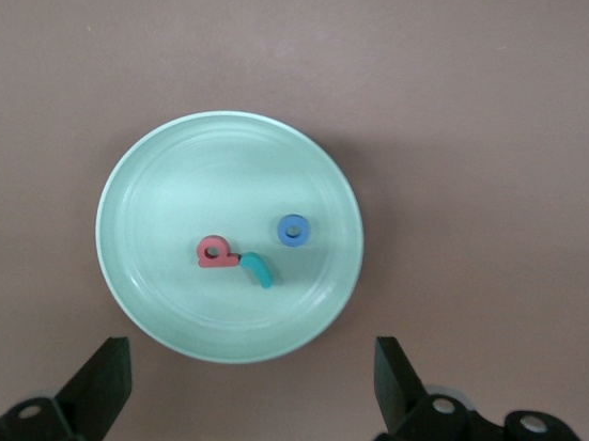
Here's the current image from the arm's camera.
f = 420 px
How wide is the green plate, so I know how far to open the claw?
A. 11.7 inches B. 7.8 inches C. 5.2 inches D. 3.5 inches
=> B.
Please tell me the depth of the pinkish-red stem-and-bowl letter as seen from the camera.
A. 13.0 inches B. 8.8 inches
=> A.
